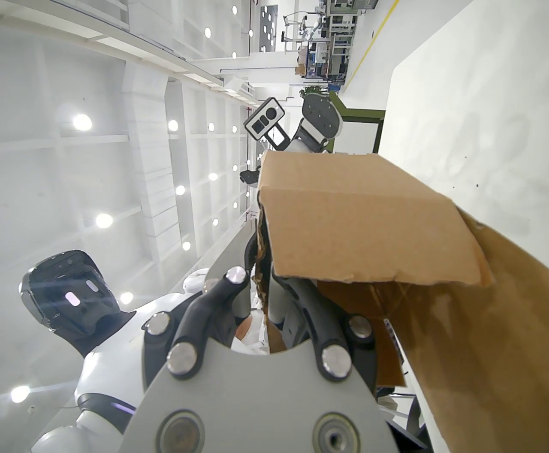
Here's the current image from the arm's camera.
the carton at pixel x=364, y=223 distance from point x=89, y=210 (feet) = 13.3
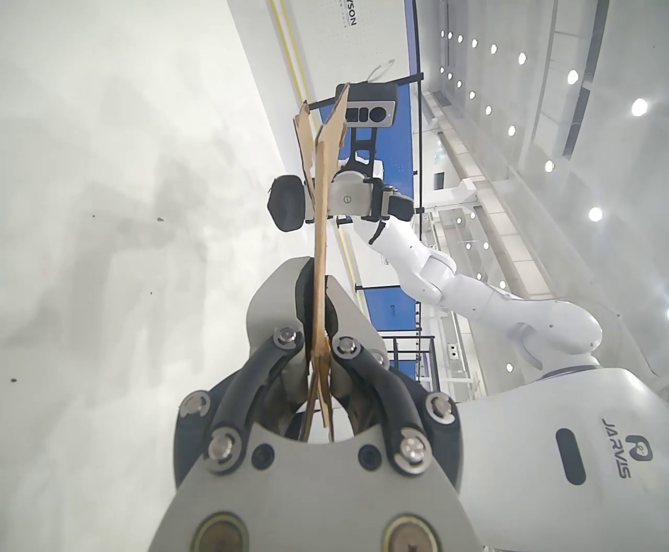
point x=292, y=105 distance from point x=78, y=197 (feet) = 8.6
